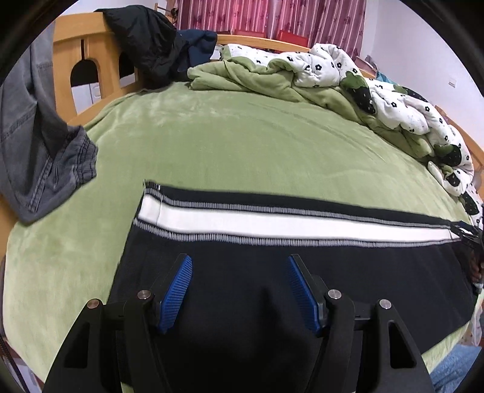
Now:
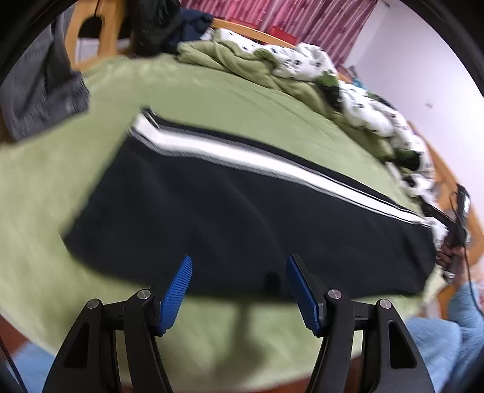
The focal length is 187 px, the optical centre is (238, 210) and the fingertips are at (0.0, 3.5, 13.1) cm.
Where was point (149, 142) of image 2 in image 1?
[159, 229]
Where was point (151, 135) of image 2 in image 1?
[160, 219]
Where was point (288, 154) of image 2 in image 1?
[327, 204]
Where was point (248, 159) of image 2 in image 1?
[274, 229]
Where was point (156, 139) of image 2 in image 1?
[167, 222]
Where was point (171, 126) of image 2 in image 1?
[184, 200]
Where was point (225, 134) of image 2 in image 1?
[249, 196]
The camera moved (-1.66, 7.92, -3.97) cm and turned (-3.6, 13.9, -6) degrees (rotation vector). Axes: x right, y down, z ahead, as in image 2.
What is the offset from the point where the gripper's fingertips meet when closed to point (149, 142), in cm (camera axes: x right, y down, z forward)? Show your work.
In image 1: (159, 229)
Lens distortion: too large to triangulate
Estimated depth ~ 19.8 cm
Right of the camera ~ -10.9 cm
Down from the camera ~ -8.3 cm
Offset = (right, down, depth) - fingertips = (-10.9, -8.3, 19.8) - (0.0, 3.5, 13.1) = (-10.9, -11.8, 6.7) cm
Would the fingertips close on that exact spot? no
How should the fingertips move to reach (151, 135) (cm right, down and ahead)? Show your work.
In image 1: (160, 219)
Lens distortion: too large to triangulate
Estimated depth ~ 20.3 cm
Right of the camera ~ -11.0 cm
Down from the camera ~ -9.4 cm
Offset = (right, down, depth) - fingertips = (-11.0, -9.4, 20.3) - (0.0, 3.5, 13.1) = (-11.0, -12.9, 7.2) cm
Would the fingertips close on that exact spot? no
